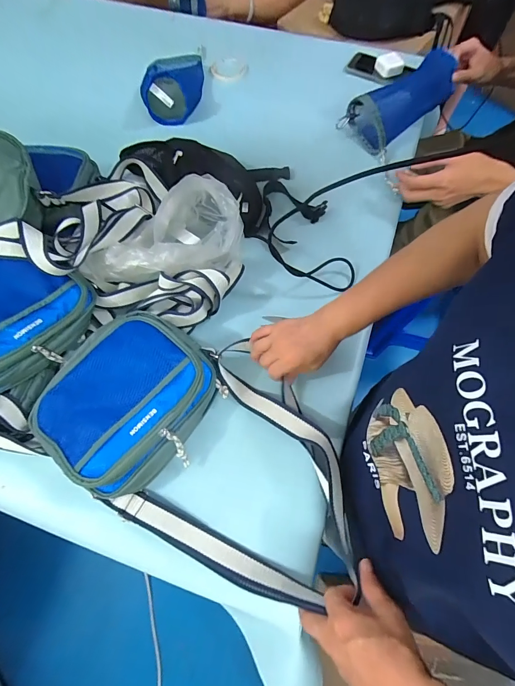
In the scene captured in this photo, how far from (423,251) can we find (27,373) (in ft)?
1.733

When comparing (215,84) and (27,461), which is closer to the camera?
(27,461)

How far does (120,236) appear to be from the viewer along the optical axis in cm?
51.9

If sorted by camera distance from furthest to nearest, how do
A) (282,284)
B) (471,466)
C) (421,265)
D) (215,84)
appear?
(215,84) > (282,284) > (421,265) > (471,466)

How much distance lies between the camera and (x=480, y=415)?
201 mm

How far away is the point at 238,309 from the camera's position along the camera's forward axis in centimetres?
55.8

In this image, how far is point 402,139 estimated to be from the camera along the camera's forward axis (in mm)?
744

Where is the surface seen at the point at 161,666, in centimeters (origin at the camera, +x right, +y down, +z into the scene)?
(-25.7, 86.5, 89.8)

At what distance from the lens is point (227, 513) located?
0.438m

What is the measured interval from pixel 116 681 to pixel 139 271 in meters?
1.206

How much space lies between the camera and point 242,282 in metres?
0.580

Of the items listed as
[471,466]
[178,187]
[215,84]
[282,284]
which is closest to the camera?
[471,466]

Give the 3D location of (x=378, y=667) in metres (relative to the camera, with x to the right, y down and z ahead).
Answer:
(0.098, 0.264, 0.272)

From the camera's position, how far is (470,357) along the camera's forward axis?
0.689 feet

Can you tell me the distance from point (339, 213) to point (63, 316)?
1.645ft

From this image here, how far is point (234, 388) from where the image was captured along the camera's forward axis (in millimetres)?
485

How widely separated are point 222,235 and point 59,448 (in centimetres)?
35.6

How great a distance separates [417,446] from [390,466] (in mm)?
62

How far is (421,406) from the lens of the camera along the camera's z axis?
24.5cm

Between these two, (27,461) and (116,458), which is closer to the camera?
(116,458)

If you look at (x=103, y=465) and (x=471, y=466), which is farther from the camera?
(x=103, y=465)

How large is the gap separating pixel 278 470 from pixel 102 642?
1.039 metres

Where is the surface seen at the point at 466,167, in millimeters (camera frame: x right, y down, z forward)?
(352, -297, 567)
